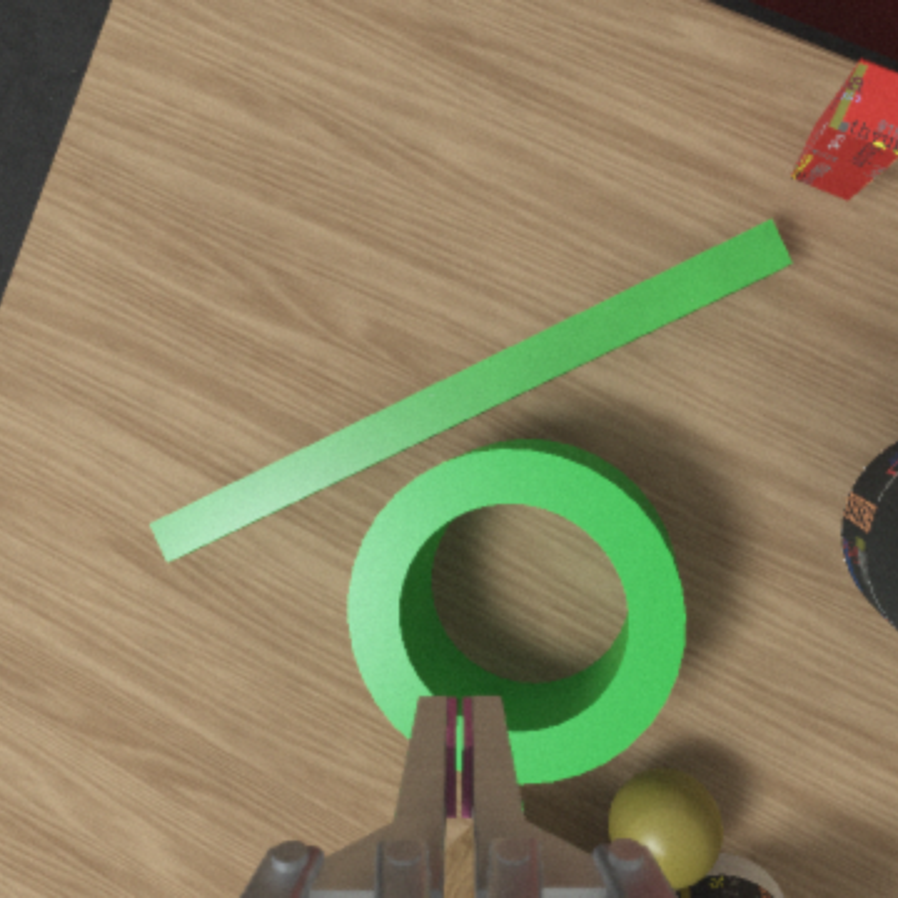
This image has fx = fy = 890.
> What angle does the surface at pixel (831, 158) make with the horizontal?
90 deg
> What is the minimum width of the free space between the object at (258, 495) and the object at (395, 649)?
11 mm
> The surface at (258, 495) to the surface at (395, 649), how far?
84 mm
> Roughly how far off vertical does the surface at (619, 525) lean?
90 deg
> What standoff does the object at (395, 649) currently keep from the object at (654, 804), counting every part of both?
20 mm
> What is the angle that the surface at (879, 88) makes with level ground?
0 deg
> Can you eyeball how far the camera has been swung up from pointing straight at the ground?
13 deg
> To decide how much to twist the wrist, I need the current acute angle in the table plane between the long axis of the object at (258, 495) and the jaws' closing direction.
26 deg
